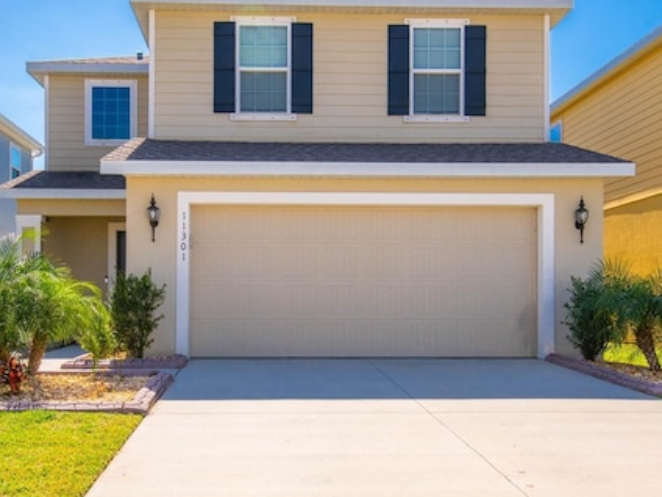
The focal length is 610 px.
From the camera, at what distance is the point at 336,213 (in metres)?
9.31

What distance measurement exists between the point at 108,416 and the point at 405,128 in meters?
6.86

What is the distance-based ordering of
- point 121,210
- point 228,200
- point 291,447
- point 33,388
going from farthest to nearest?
point 121,210, point 228,200, point 33,388, point 291,447

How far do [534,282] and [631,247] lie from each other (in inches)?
186

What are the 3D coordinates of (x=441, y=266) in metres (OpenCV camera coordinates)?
(1.65, 0.28, 9.42)

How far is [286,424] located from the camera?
545 cm

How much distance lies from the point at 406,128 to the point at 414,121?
17 cm

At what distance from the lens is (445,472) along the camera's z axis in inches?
170

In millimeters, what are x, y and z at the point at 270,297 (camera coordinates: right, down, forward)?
(-913, 740, 9143)

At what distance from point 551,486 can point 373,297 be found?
534 centimetres

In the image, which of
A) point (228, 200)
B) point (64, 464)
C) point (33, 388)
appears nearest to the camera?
point (64, 464)

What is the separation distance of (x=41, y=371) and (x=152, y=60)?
5.21 meters

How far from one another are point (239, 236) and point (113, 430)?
4536 mm

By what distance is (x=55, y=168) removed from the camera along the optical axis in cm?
1212

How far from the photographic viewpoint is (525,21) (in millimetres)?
10563

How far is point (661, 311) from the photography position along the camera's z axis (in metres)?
7.67

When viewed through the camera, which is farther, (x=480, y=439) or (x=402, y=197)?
(x=402, y=197)

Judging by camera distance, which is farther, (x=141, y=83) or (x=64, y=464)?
(x=141, y=83)

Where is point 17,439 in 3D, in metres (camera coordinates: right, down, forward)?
(-2.45, 1.50, 4.58)

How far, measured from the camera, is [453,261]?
9.45 m

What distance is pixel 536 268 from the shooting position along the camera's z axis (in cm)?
953

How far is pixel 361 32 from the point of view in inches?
404

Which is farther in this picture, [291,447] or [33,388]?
[33,388]
